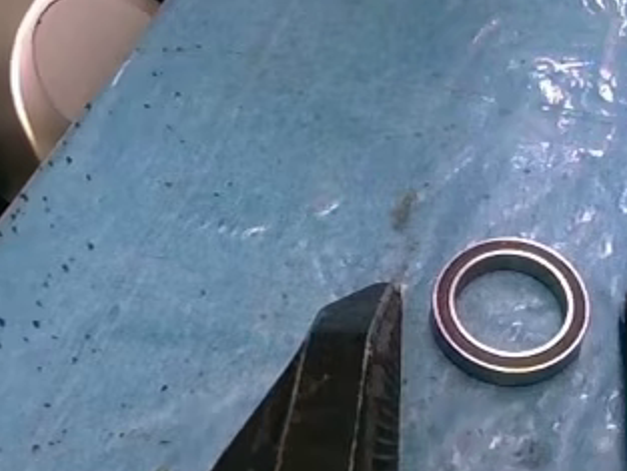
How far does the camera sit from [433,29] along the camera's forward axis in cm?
14.1

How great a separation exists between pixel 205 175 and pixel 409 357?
0.146 feet

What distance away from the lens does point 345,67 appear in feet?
0.45

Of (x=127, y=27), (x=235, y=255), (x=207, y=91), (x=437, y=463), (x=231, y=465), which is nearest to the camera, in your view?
(x=231, y=465)

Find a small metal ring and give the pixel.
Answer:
[509,309]

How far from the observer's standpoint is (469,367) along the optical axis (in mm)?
99

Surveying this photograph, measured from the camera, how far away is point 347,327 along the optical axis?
8.4cm

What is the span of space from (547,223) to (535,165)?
12mm

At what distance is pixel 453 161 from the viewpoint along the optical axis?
0.12 m

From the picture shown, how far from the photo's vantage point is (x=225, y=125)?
13.1 centimetres

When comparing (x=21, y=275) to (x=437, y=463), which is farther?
(x=21, y=275)

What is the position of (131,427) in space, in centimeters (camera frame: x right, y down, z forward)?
(-2.2, 2.4, 10.2)

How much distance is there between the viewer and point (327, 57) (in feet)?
0.46

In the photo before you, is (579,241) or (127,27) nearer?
(579,241)

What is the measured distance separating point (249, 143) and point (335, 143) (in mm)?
14

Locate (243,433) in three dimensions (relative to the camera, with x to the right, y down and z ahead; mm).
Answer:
(-6, 18, 72)

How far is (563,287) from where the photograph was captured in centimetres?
10.3

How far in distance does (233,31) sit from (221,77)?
1.2cm
